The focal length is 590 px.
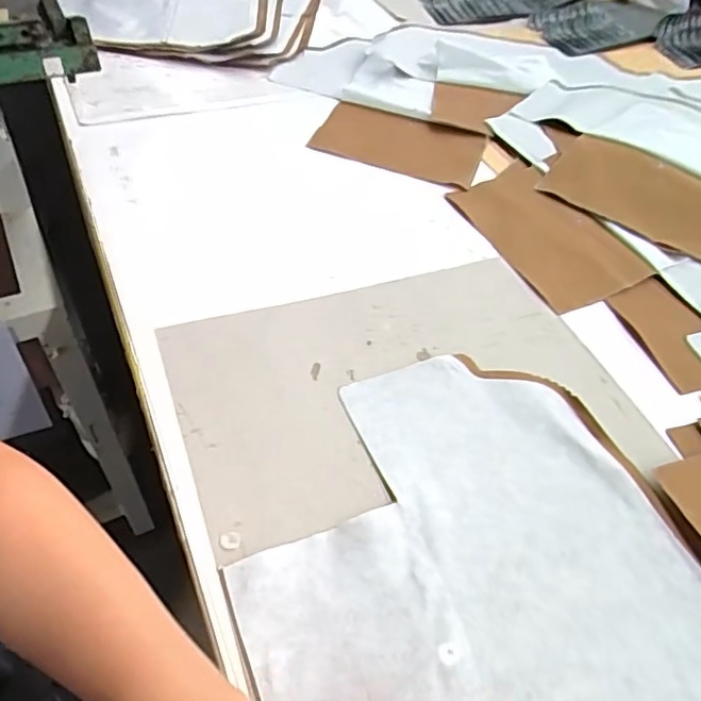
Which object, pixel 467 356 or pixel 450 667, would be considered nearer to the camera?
pixel 450 667

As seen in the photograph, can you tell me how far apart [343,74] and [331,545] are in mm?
662

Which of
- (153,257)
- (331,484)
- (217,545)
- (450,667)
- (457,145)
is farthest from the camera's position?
(457,145)

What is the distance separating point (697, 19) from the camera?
3.338 ft

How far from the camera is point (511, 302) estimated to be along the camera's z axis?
1.891 ft

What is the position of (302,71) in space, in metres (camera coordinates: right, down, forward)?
(-0.066, -0.386, 0.829)

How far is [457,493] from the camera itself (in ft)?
1.440

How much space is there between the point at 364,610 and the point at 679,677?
20.1 cm

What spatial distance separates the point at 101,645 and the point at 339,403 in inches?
9.64

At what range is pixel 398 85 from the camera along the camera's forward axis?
0.837m

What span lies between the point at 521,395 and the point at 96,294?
919 millimetres

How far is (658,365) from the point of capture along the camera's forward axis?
0.546 m

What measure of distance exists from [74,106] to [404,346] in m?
0.489

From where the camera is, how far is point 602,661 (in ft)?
1.221

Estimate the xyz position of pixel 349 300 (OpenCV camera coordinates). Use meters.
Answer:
(-0.001, -0.047, 0.562)

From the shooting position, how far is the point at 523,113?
803mm

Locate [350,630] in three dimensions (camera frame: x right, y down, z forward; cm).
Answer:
(0.0, 17.5, 37.0)

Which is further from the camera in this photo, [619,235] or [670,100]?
[670,100]

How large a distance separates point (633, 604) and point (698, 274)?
36.7cm

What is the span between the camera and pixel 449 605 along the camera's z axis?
384mm

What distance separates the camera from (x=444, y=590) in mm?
390

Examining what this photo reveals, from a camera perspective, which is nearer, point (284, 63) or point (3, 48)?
point (3, 48)

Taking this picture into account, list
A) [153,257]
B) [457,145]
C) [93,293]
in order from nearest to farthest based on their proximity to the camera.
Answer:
[153,257] < [457,145] < [93,293]
